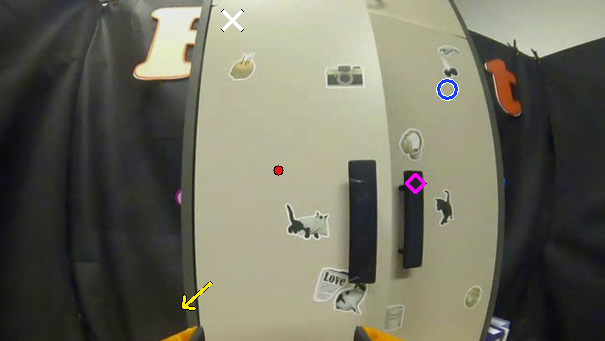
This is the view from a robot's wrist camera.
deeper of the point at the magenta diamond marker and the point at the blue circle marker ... The point at the blue circle marker
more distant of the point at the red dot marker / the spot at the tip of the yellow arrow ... The spot at the tip of the yellow arrow
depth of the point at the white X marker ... 391mm
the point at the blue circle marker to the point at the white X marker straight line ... 366mm
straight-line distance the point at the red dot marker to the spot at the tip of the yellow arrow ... 601mm
